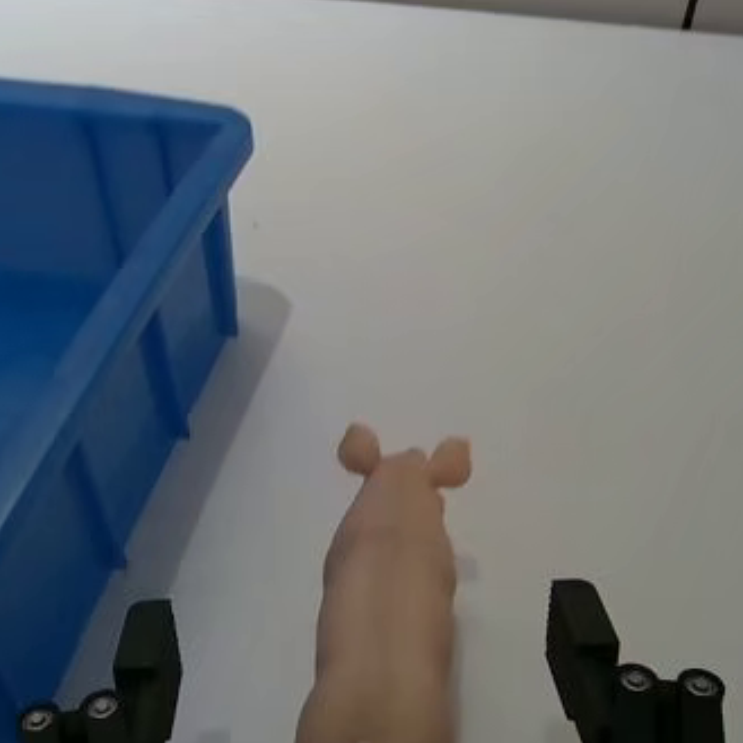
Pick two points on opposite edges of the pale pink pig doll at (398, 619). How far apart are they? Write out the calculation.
Real size ≈ 2.7 cm
Edge pixels: (319, 611), (456, 625)
Apparent size = √((456 - 319)² + (625 - 611)²) = 138 px
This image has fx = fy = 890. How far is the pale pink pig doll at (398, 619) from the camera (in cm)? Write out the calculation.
Depth = focal length · real size / apparent size = 890 · 2.7 / 138 = 17.4 cm
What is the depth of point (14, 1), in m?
0.486
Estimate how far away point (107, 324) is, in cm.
20.1
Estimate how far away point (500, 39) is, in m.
0.451
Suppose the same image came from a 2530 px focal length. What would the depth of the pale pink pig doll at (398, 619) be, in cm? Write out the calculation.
Depth = focal length · real size / apparent size = 2530 · 2.7 / 138 = 49.5 cm
